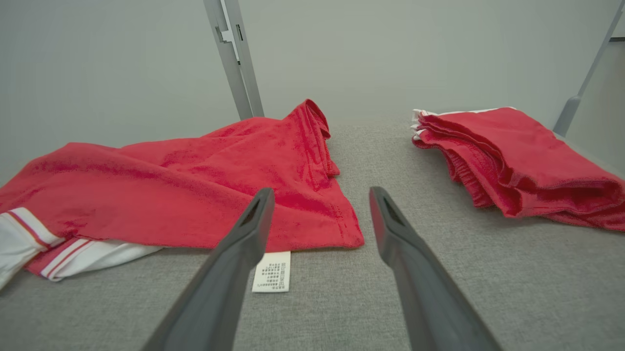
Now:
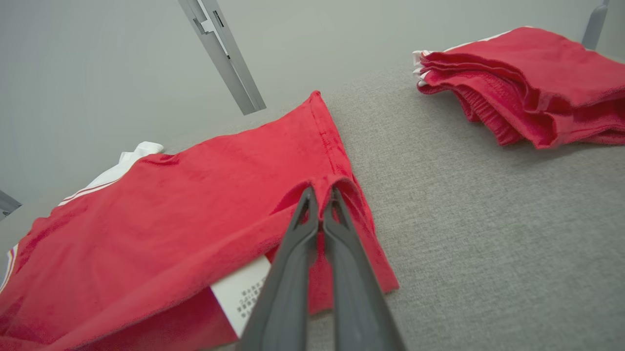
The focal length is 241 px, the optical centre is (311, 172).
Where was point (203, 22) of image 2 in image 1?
[224, 32]
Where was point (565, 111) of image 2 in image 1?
[531, 190]
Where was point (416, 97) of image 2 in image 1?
[409, 148]
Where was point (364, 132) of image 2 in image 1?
[360, 170]
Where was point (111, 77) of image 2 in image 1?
[118, 60]
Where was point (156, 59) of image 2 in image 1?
[169, 54]
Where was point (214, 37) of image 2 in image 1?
[231, 47]
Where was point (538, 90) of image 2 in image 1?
[512, 169]
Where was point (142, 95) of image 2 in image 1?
[145, 84]
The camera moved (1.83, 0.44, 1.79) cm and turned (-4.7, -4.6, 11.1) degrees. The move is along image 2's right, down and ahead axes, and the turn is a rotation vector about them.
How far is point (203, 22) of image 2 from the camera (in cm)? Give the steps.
Same point in image 1: (224, 32)
Lens distortion: small
Corrected for the turn = (224, 32) rotated by (4.7, 4.6, -11.1) degrees = (214, 27)
Parallax in x = 214 − 203 = 11 px
Pixels from centre = 214 − 311 = -97 px
Depth = (focal length × move right − pixels from centre × move ahead) ÷ parallax = (241 × 1.83 − (-97) × 1.79) ÷ 11 = (441.03 − (-173.63)) ÷ 11 = 614.66 ÷ 11 = 55.9 cm
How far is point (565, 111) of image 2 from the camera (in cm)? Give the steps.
Same point in image 1: (531, 190)
Lens distortion: too large to triangulate
Estimated depth ≈ 14.6 cm
